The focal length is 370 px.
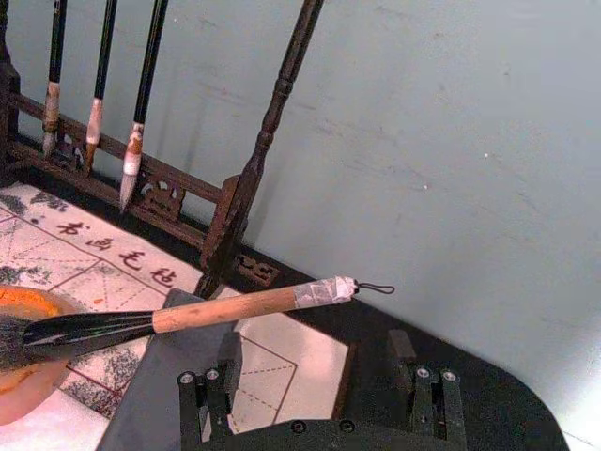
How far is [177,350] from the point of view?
0.698 ft

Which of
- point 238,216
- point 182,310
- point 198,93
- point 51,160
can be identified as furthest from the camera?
point 198,93

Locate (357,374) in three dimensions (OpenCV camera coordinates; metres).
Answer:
(0.054, 0.136, 0.337)

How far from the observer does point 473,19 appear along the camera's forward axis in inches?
12.71

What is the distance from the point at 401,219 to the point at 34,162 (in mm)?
368

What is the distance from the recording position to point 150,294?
32.7 centimetres

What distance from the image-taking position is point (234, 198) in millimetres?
302

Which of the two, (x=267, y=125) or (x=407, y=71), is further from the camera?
(x=407, y=71)

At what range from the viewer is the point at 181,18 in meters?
0.395

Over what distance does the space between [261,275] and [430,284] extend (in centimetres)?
19.4

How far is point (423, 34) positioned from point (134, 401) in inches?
14.31

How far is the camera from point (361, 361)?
354 millimetres

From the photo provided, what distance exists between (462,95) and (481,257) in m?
0.171

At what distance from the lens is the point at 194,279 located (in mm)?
368

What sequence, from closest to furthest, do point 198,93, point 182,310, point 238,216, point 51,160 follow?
point 182,310
point 238,216
point 51,160
point 198,93

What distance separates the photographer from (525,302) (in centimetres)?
40.1

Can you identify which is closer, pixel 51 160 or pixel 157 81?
pixel 51 160

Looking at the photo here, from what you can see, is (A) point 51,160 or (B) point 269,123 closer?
(B) point 269,123

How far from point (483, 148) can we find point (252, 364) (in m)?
0.293

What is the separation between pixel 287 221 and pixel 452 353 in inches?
9.53

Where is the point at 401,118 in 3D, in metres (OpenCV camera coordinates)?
(0.103, -0.107, 0.369)

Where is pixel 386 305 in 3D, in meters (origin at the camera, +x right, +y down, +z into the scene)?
(0.107, 0.097, 0.449)

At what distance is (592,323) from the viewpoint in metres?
0.390
